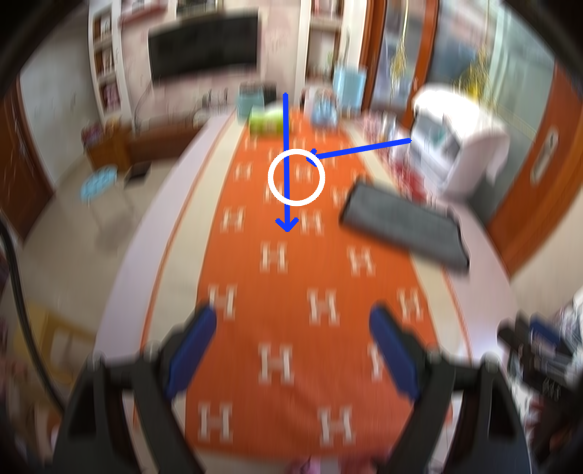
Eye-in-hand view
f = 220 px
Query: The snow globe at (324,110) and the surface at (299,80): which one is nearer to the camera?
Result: the snow globe at (324,110)
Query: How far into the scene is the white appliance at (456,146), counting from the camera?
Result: 0.428 m
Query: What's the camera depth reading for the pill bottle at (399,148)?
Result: 0.591 m
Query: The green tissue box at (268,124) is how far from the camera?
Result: 0.652 m
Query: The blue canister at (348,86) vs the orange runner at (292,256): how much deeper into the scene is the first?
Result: 0.327 m
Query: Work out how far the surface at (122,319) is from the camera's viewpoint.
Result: 0.271 m
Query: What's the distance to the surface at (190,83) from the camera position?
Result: 1.659 m
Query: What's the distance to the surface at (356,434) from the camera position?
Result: 0.198 m
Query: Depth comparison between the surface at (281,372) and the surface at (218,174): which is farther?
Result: the surface at (218,174)
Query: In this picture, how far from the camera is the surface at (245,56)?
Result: 1.491 m
